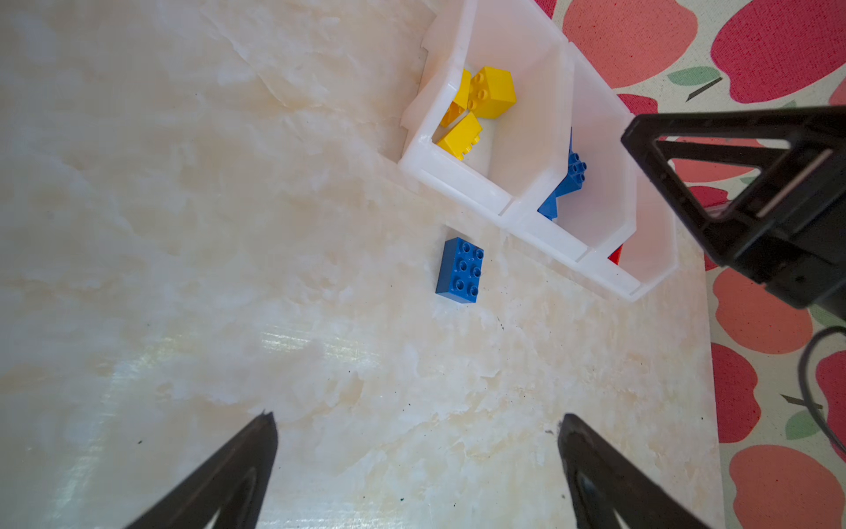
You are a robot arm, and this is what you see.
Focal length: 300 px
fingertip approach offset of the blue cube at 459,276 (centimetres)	16.1
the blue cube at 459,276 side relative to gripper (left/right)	right
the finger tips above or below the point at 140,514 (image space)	above
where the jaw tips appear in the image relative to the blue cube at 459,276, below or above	below
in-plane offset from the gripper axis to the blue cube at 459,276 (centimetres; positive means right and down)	(3.9, 4.0)
